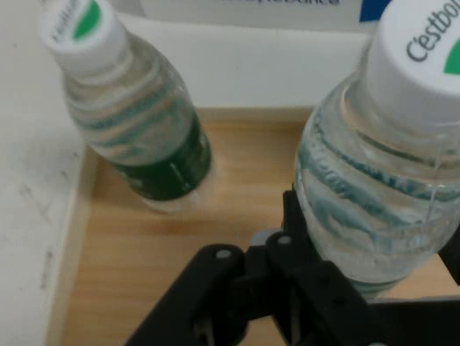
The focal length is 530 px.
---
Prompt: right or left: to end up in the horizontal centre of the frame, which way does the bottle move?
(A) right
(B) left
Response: A

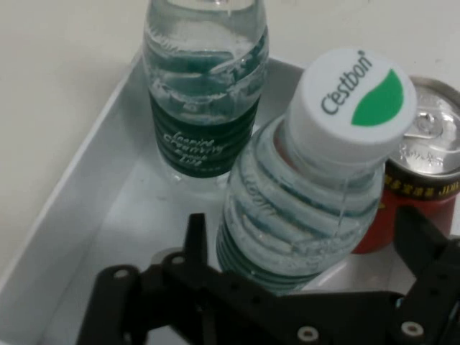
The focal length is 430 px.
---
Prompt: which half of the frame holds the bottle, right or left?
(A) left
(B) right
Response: B

